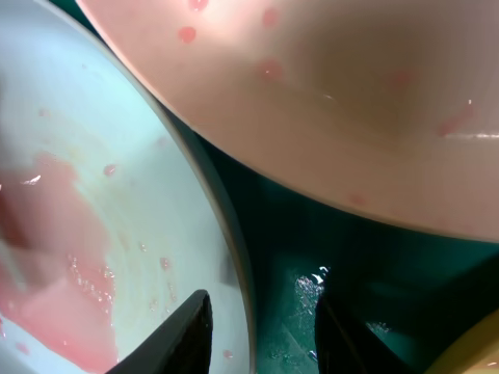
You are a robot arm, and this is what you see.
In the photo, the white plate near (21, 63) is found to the left of the gripper.
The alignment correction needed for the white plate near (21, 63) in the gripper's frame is 8cm left and 6cm up.
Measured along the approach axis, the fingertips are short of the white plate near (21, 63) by 5cm.
